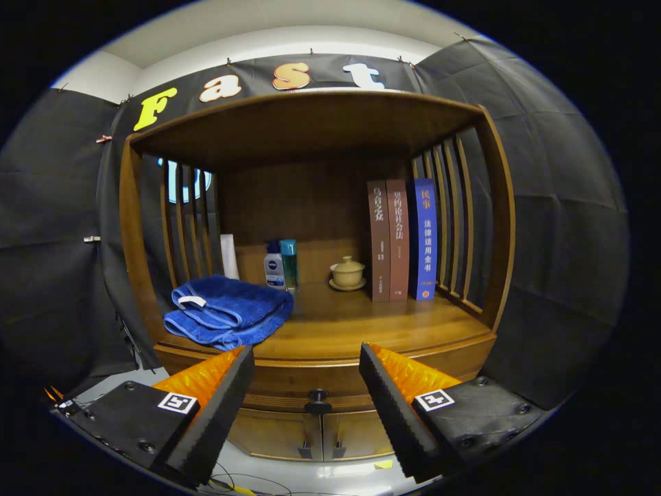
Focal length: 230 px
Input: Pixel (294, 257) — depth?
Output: 51.0 cm
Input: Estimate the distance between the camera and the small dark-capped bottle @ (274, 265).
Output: 54.2 cm
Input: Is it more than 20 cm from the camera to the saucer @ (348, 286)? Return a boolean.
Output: true
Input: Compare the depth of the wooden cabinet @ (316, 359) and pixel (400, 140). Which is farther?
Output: pixel (400, 140)
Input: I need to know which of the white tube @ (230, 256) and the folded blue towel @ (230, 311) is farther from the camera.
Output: the white tube
